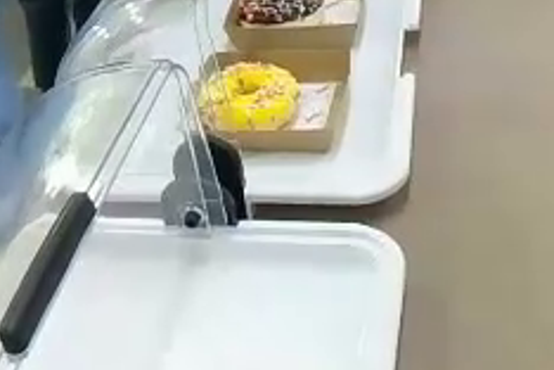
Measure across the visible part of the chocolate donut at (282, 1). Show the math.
Real span ≈ 9.2 cm
Edges: (237, 2), (323, 2)
Apparent span = 323 - 237 = 86 px
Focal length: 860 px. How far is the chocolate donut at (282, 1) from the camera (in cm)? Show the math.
Distance from the camera = focal length × real span / apparent span = 860 × 9.2 / 86 = 92.0 cm
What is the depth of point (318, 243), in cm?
61.9
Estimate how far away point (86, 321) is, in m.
0.61
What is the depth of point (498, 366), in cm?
53.5
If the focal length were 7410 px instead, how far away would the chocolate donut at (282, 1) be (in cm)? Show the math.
Distance from the camera = focal length × real span / apparent span = 7410 × 9.2 / 86 = 792.7 cm
